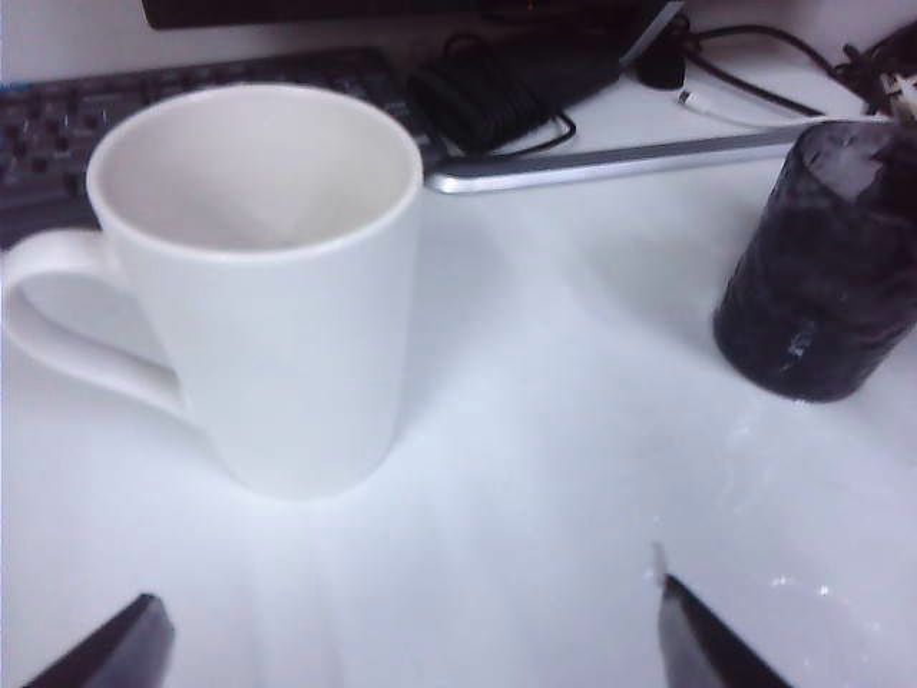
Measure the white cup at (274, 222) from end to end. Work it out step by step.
Real size ≈ 12.1 cm
Edges: (163, 407), (350, 98)
Size in the image = √((350 - 163)² + (407 - 98)²) = 361 px
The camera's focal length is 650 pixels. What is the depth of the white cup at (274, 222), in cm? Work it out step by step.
Distance from the camera = focal length × real size / size in the image = 650 × 12.1 / 361 = 21.8 cm
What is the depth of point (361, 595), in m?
0.219
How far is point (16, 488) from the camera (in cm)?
23.4
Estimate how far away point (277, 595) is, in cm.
21.6
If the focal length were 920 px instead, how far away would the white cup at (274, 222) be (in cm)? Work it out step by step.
Distance from the camera = focal length × real size / size in the image = 920 × 12.1 / 361 = 30.8 cm
